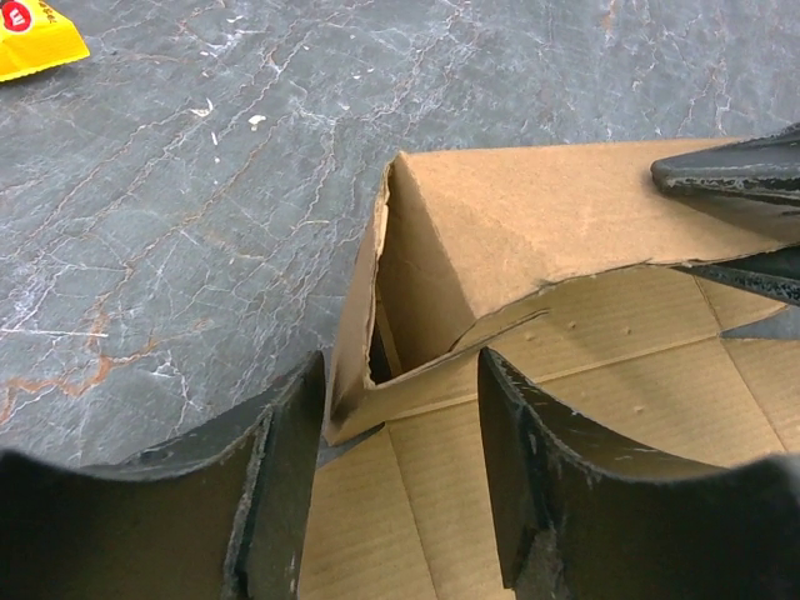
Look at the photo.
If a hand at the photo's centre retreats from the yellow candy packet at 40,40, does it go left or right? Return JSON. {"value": "right"}
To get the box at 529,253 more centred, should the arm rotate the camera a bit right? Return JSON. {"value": "yes"}
